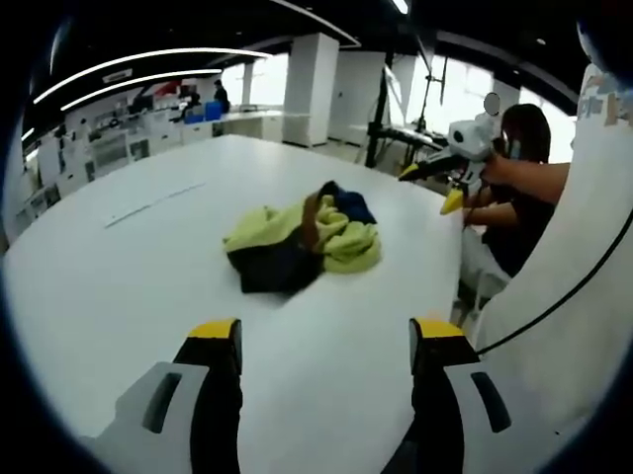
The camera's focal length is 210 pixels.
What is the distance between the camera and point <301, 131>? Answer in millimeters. Roughly 3907mm.
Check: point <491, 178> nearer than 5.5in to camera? nope
